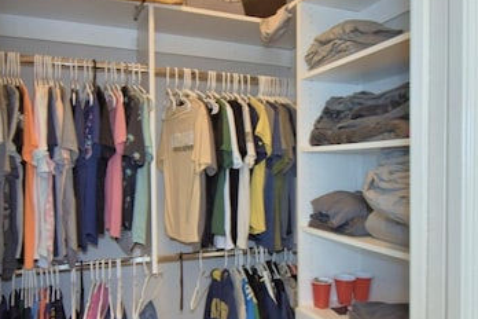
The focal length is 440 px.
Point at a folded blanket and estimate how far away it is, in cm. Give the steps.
Location: (363, 117)
Endpoints: (309, 134), (408, 106)
Apparent size = sqrt((408 - 309)**2 + (134 - 106)**2) = 103 px
True size ~ 43.4 cm
Distance from the camera = focal length * true size / apparent size = 440 * 43.4 / 103 = 185.4 cm
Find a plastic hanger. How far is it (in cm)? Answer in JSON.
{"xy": [91, 292], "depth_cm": 224.3}
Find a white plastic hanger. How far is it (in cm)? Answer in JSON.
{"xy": [144, 292], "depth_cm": 244.4}
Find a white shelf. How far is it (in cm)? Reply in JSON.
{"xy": [121, 11], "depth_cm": 215.0}
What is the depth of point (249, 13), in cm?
227.4
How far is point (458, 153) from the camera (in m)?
0.995
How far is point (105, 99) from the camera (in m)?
2.118
